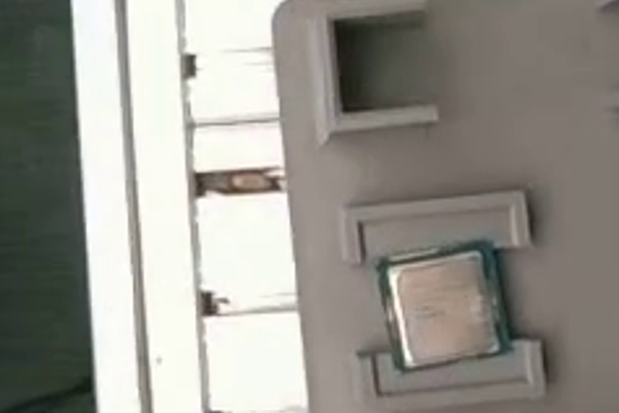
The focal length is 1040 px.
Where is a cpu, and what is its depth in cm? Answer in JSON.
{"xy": [442, 307], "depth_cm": 32.6}
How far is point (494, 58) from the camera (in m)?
0.341
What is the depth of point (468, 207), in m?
0.328
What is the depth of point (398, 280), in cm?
32.6
